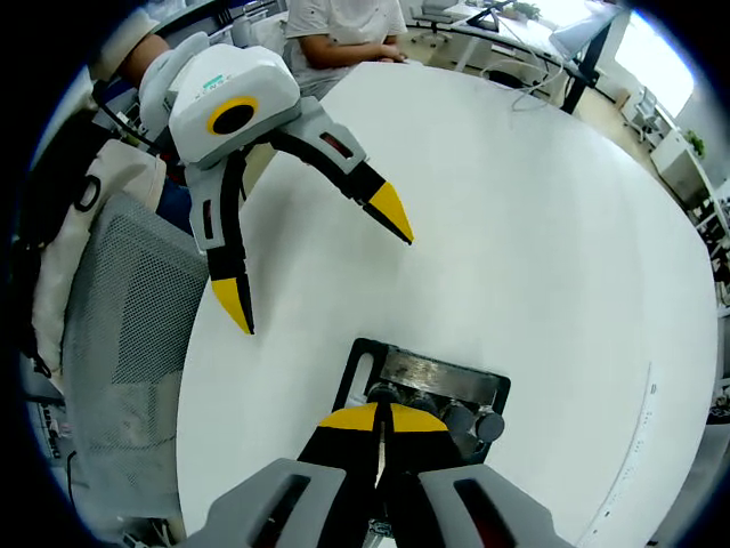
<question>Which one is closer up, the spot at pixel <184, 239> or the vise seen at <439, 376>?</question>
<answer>The vise seen at <439, 376></answer>
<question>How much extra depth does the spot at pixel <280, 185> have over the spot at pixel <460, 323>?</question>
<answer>0.05 metres</answer>
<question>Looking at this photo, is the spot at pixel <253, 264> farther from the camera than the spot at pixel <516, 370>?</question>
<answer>Yes</answer>
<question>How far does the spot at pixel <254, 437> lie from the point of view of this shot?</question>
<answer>0.18 metres</answer>
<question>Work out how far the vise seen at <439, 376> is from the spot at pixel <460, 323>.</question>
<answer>0.07 metres</answer>
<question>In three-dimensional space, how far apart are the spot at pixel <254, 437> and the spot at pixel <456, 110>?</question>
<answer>0.49 metres</answer>
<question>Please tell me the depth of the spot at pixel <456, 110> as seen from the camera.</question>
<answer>0.28 metres</answer>
